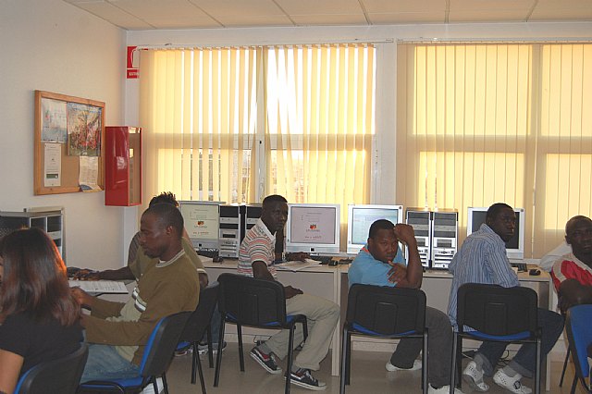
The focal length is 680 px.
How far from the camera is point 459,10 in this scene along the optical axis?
5613mm

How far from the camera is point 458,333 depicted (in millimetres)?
4340

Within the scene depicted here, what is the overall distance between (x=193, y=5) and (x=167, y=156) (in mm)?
1596

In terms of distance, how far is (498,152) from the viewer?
6.02m

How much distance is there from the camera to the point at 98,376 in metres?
3.12

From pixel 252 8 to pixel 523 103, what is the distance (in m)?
2.50

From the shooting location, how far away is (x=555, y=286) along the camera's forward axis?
178 inches

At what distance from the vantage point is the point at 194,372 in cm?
470

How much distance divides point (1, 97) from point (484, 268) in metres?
3.51

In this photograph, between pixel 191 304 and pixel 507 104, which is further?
pixel 507 104

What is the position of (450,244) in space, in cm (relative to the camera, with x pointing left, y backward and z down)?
(-123, -541, 38)

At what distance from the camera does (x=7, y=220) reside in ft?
14.8

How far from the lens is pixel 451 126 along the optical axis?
19.9 feet

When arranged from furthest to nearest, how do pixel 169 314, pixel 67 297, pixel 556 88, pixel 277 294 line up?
pixel 556 88 → pixel 277 294 → pixel 169 314 → pixel 67 297

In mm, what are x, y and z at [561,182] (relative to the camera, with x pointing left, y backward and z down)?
(-2336, -5941, -126)

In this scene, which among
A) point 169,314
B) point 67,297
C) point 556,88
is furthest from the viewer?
point 556,88

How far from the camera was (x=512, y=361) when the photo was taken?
4758 millimetres

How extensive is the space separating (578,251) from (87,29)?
4.32m

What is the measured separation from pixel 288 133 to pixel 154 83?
142 centimetres

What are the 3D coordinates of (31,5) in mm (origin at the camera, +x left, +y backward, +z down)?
(1954, -5004, -1420)

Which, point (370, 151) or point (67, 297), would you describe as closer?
point (67, 297)

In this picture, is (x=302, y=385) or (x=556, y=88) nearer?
(x=302, y=385)

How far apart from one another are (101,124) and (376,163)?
2.52m
